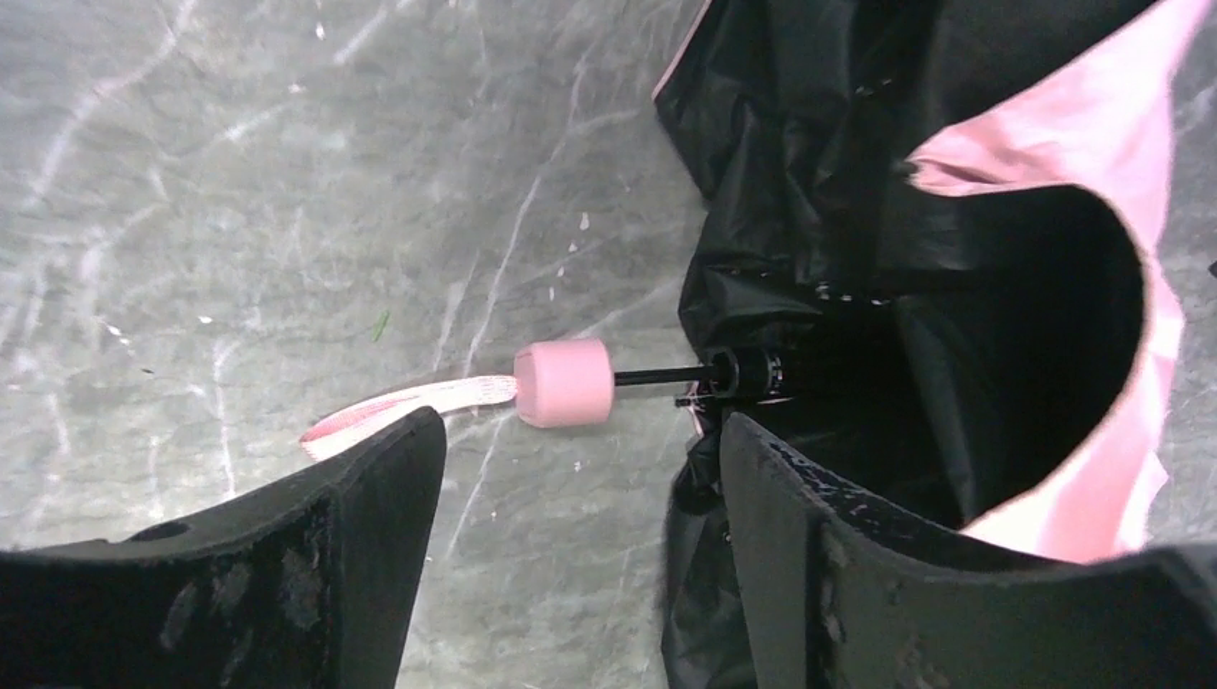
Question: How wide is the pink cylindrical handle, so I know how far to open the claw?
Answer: 1.4 inches

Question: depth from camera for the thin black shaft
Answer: 10.1 inches

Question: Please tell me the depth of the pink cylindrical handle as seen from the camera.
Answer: 8.6 inches

